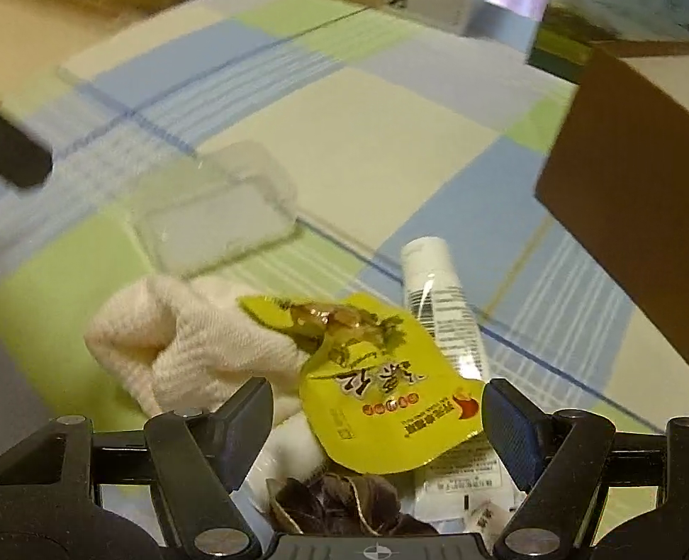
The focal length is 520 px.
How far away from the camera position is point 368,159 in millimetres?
336

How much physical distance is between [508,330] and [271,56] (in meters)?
0.300

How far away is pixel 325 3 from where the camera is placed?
0.503 m

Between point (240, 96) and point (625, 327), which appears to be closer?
point (625, 327)

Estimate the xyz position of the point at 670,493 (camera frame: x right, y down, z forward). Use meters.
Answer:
(0.046, 0.031, 0.061)

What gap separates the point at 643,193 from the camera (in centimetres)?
26.1

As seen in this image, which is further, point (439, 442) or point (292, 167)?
point (292, 167)

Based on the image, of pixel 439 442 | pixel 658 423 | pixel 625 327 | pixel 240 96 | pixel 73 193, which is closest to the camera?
pixel 439 442

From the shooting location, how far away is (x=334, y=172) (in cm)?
32.4

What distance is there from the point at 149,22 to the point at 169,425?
1.564 ft

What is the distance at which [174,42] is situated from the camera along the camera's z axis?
1.381 feet

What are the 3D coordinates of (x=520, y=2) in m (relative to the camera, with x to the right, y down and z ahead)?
(0.481, -0.771, 1.277)

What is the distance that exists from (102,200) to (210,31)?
0.770 feet

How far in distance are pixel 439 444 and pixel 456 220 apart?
159 mm

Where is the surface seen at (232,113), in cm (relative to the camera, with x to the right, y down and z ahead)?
(-7.9, -11.6, 35.5)

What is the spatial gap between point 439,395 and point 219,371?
0.266 ft

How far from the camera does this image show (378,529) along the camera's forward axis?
0.156 metres

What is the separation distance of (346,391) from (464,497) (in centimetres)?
6.6

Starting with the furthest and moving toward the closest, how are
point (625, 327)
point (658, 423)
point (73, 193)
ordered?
point (73, 193) > point (625, 327) > point (658, 423)

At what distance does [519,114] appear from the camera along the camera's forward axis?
0.397 m

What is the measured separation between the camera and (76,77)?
37.5 centimetres

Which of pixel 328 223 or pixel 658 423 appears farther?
pixel 328 223

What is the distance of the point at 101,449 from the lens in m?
0.081
